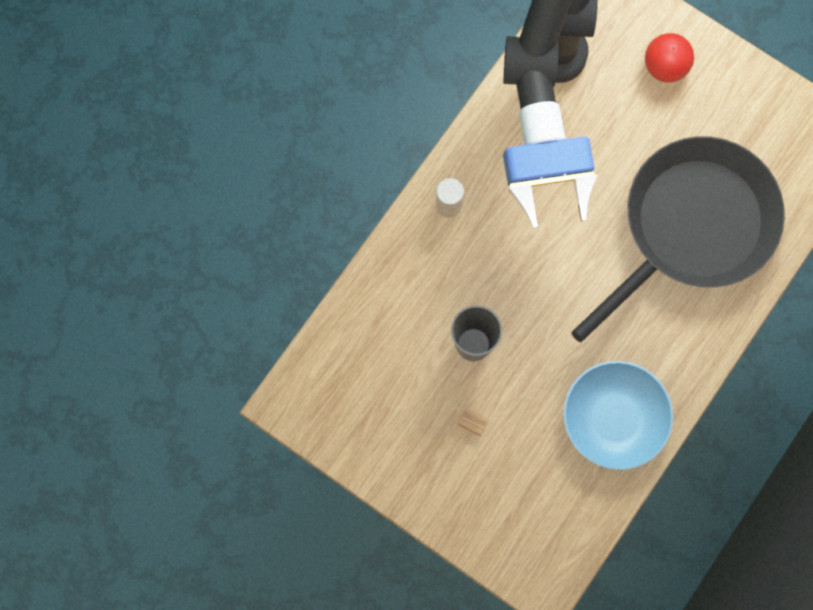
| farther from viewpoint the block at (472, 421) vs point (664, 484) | point (664, 484) |
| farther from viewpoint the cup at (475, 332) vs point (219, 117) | point (219, 117) |
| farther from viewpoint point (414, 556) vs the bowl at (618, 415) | point (414, 556) |
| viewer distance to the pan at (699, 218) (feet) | 7.3 |
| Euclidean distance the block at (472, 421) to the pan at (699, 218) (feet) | 1.6 |
